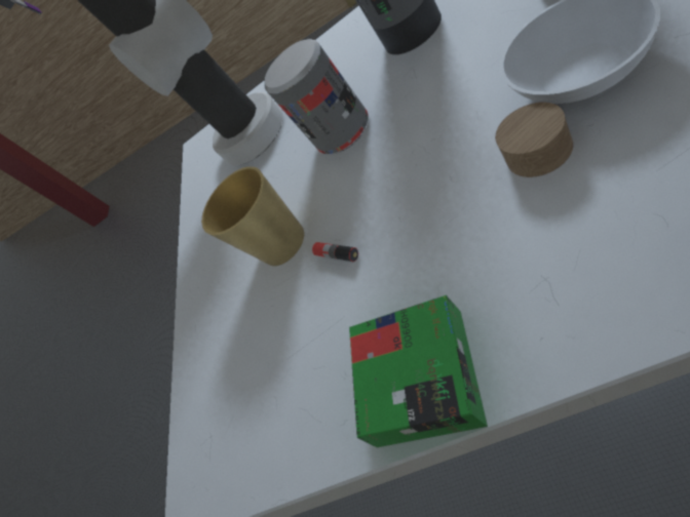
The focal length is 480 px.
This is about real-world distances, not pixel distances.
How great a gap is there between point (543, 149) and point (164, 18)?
434 mm

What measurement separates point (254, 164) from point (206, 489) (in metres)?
0.414

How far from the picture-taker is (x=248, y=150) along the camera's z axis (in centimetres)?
64.8

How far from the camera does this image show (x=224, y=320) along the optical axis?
525 millimetres

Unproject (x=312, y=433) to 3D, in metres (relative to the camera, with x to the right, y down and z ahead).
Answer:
(-0.027, 0.144, 0.393)

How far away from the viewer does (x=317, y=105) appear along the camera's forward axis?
507 mm

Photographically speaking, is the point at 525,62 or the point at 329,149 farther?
the point at 329,149

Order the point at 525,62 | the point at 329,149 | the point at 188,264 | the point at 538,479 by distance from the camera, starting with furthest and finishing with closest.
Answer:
the point at 538,479, the point at 188,264, the point at 329,149, the point at 525,62

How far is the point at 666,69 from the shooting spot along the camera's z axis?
1.291ft

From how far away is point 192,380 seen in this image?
504 millimetres

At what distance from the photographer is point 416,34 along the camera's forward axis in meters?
0.574

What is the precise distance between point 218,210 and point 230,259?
0.087 metres

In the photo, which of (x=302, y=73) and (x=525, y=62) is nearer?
(x=525, y=62)

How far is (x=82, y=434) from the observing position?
6.915ft

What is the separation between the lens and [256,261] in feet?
1.797

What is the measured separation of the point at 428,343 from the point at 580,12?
0.323 m

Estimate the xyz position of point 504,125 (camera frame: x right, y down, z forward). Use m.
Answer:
(0.130, -0.110, 0.409)

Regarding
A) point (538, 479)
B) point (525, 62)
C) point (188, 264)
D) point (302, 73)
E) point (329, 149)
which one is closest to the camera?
point (525, 62)

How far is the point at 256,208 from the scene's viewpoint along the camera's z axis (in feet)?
1.480

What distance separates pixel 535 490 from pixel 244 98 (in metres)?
1.033

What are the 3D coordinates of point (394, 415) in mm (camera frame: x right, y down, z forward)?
(33, 107, 330)

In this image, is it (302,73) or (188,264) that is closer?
(302,73)

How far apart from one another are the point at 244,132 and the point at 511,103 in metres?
0.345
